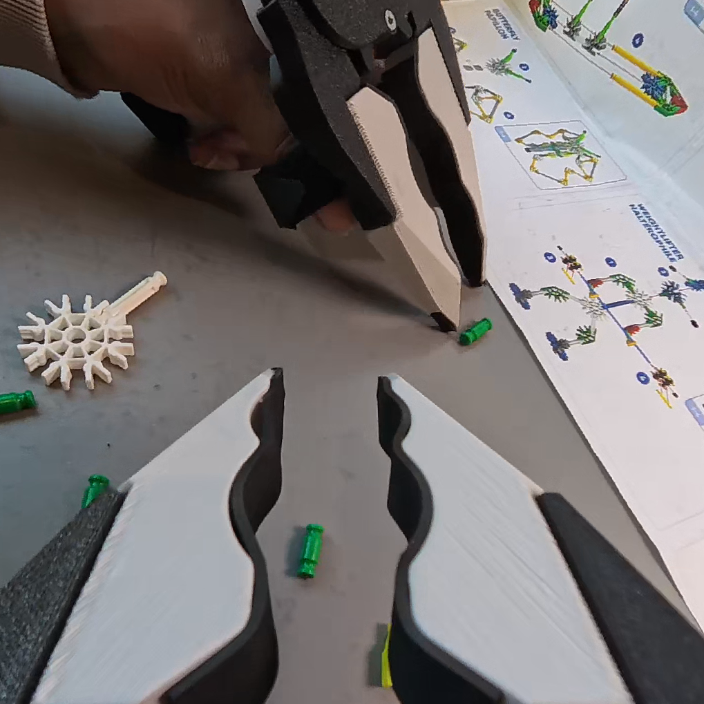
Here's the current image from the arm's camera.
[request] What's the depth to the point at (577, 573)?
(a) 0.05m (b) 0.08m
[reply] (b) 0.08m
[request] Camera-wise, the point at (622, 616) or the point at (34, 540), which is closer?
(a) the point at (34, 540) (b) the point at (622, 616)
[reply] (b) the point at (622, 616)
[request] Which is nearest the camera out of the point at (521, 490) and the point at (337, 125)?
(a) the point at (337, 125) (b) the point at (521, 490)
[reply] (b) the point at (521, 490)
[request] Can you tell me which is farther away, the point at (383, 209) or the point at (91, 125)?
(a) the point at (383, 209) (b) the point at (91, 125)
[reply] (b) the point at (91, 125)
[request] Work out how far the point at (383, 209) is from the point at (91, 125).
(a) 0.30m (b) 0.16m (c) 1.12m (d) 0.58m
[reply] (b) 0.16m
